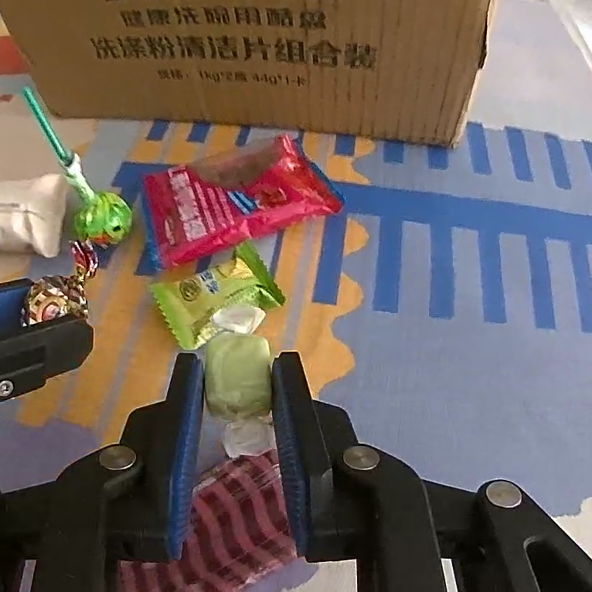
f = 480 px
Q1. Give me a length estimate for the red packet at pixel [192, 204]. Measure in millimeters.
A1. 78 mm

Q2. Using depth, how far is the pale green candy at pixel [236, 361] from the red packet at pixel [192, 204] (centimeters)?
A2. 9 cm

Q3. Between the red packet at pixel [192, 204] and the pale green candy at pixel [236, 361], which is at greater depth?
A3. the red packet

